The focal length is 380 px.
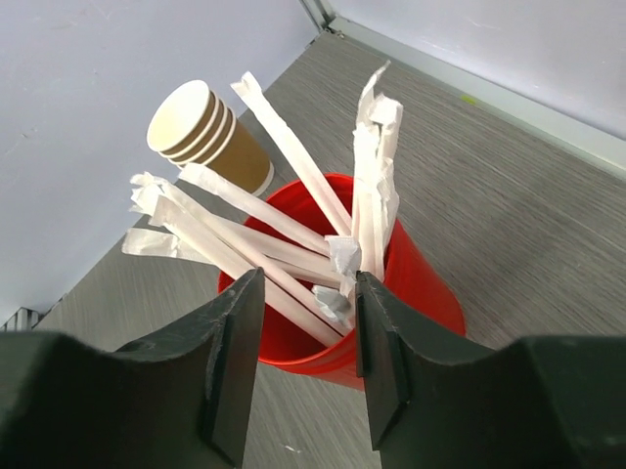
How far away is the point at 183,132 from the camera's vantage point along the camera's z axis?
0.372 meters

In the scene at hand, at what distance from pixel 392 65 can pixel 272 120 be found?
1.020 feet

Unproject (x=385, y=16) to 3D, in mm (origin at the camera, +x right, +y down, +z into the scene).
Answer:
(87, -268, 466)

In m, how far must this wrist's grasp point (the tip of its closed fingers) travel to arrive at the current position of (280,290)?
0.074

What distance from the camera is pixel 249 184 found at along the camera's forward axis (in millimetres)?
451

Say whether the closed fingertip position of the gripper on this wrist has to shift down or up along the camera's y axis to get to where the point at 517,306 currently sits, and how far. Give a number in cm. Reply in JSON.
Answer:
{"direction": "down", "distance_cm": 3.4}

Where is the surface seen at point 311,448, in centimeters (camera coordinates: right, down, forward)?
(-0.2, 17.2, 30.3)

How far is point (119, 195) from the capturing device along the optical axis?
2.109 feet

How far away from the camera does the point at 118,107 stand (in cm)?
55.8

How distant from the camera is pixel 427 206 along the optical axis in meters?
0.345

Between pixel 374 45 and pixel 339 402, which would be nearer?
pixel 339 402

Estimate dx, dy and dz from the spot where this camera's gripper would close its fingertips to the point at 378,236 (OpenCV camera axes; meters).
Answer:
(0.028, -0.017, 0.006)

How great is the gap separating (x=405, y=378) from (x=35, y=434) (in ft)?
0.173

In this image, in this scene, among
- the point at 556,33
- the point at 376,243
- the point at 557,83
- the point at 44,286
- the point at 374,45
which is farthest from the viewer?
the point at 44,286

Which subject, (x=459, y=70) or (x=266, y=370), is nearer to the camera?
(x=266, y=370)

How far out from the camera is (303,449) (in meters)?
0.307

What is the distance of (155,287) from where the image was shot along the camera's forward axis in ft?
1.648

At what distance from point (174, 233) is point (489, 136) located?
28.5cm

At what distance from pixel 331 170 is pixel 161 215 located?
0.865 ft

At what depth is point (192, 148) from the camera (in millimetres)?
377

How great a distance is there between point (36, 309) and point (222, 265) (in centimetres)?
68.4

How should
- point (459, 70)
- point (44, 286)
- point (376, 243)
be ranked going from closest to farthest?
point (376, 243)
point (459, 70)
point (44, 286)

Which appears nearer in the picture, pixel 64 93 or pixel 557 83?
pixel 557 83

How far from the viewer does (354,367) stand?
18.6 centimetres

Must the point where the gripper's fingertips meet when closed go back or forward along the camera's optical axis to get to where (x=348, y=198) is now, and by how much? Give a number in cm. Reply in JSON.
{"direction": "forward", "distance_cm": 6.6}

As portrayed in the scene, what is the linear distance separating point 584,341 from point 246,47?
25.46 inches

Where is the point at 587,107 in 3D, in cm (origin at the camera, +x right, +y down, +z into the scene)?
(22.3, -10.3, 30.9)
